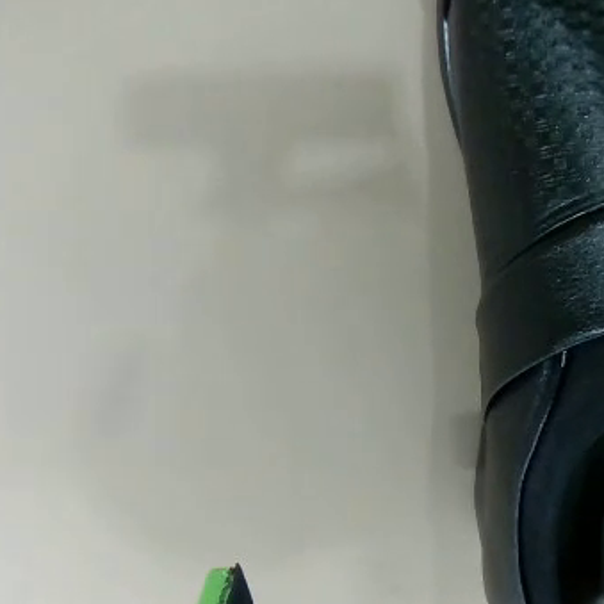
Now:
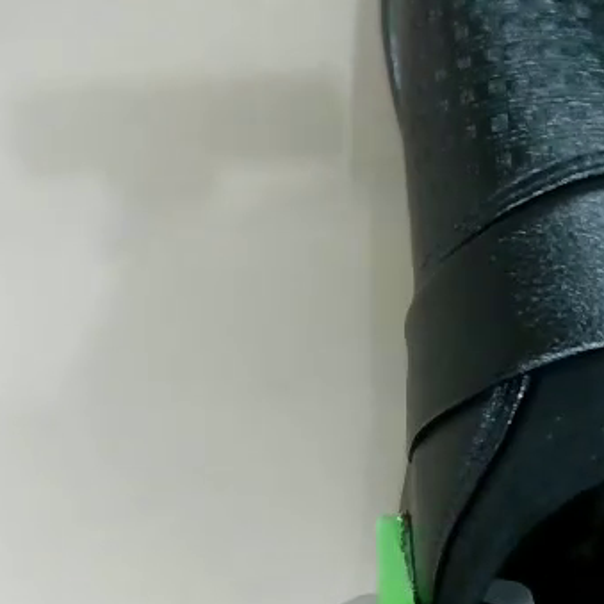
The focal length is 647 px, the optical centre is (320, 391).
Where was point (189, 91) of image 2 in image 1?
[285, 98]
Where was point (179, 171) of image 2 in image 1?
[274, 163]
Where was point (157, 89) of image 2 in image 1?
[259, 95]
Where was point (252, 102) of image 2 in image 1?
[336, 110]
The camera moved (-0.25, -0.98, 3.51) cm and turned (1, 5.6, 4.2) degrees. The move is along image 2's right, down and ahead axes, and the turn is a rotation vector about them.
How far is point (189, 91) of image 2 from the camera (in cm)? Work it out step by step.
Match in image 1: (285, 98)
Lens distortion: too large to triangulate
Depth ≈ 14.0 cm
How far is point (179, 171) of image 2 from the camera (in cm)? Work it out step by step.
Match in image 1: (274, 163)
Lens distortion: too large to triangulate
Depth ≈ 14.8 cm
